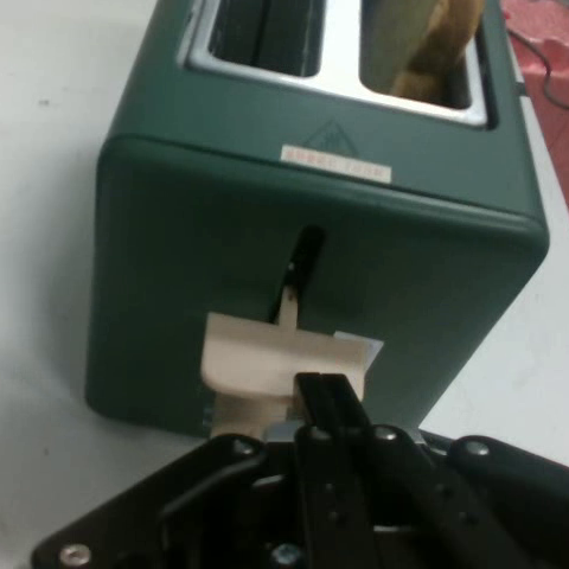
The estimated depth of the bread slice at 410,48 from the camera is 242 mm.
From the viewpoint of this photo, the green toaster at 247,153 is 195 mm away.
